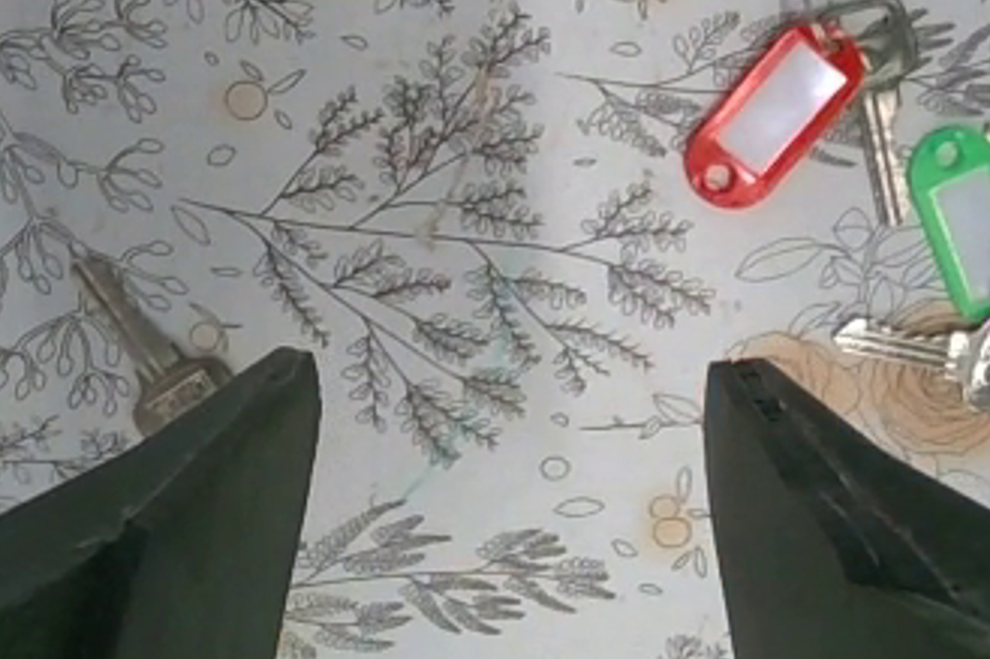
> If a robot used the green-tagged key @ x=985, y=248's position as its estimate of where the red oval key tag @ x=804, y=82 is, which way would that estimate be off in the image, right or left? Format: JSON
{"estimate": "right"}
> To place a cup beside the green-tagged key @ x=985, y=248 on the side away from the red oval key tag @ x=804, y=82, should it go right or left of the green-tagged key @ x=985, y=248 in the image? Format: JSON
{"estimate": "right"}
